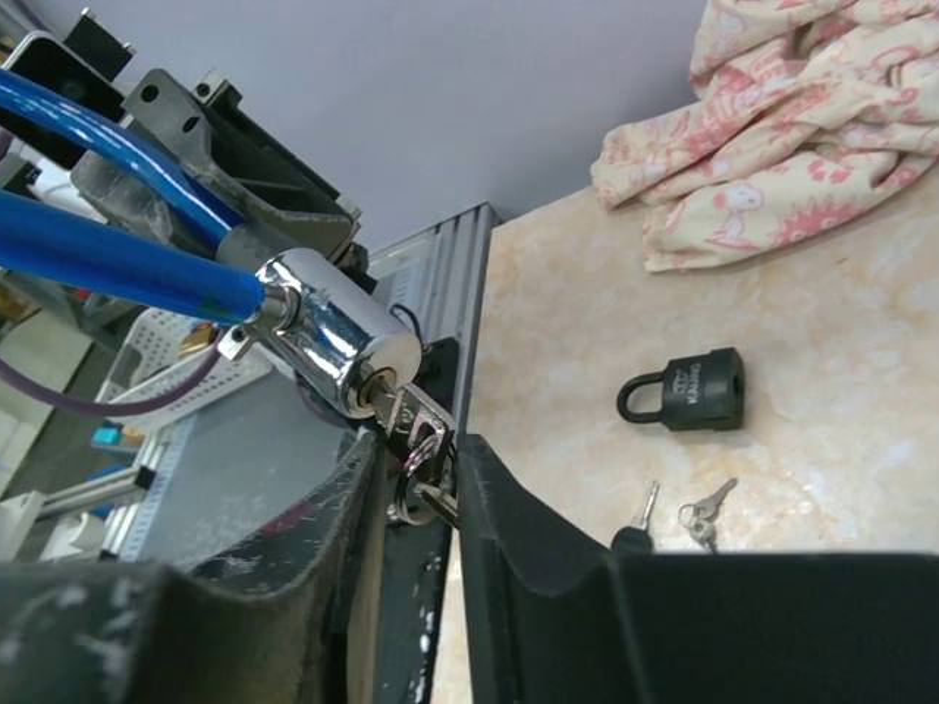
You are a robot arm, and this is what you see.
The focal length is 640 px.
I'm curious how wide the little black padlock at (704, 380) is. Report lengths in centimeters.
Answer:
Around 5.2 centimeters.
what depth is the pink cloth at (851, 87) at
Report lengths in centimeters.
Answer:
Around 43.5 centimeters.
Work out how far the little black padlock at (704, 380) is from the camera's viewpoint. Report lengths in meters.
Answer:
Around 0.428 meters.
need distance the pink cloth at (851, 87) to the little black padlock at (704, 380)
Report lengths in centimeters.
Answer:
Around 22.9 centimeters.
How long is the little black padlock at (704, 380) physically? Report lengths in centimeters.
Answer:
Around 8.7 centimeters.
